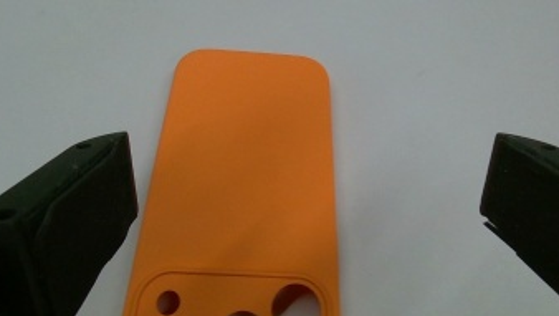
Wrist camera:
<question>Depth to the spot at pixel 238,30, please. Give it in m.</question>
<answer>Approximately 0.203 m.</answer>
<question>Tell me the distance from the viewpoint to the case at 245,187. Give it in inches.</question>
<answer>Approximately 5.8 in.</answer>
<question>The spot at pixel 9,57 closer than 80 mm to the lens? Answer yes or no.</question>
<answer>No.</answer>
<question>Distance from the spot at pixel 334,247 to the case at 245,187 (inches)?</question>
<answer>Approximately 1.7 in.</answer>
